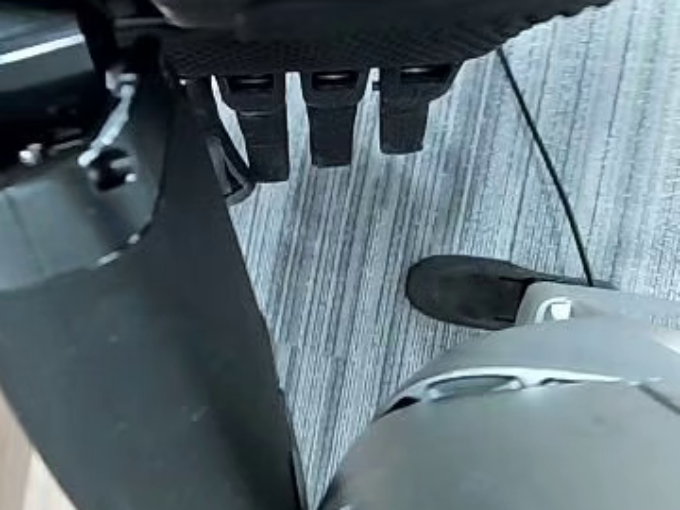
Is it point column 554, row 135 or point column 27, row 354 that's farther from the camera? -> Point column 554, row 135
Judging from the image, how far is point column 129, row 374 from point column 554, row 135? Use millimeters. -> Approximately 583 mm
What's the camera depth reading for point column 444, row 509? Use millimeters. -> Approximately 92 mm
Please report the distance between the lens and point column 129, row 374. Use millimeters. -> Approximately 68 mm
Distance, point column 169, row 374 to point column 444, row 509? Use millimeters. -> Approximately 48 mm
